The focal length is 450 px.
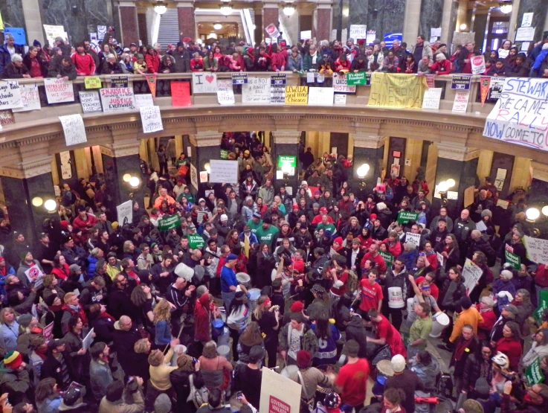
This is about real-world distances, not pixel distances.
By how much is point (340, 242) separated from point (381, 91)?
21.6ft

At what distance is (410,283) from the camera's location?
8656 millimetres

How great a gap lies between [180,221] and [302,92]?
6540 mm

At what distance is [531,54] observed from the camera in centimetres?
1184

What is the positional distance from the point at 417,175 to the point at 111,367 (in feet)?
49.0

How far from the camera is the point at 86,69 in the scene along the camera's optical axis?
1290 centimetres

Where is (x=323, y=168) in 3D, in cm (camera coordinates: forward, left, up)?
(1734, -188, 145)

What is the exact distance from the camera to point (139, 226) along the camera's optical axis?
11.5m

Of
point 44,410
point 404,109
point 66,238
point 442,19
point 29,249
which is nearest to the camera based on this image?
point 44,410

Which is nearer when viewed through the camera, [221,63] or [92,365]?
[92,365]

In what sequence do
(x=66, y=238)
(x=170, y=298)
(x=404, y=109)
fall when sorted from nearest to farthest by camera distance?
(x=170, y=298) < (x=66, y=238) < (x=404, y=109)

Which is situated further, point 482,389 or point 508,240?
point 508,240

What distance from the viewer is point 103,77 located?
13.1 m

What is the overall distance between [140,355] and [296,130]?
37.1 ft

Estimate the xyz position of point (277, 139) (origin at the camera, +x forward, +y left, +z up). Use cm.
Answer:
(1648, -14, 243)

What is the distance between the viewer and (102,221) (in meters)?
11.5

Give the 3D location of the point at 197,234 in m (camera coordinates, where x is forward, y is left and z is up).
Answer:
(10.72, 1.81, -0.67)

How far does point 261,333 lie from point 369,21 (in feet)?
51.2

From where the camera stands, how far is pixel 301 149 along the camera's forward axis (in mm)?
21875

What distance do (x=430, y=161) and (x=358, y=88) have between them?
20.5 ft

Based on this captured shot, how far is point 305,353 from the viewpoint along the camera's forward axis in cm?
584

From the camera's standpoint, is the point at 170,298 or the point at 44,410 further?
the point at 170,298

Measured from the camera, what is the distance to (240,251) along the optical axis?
10.4 meters
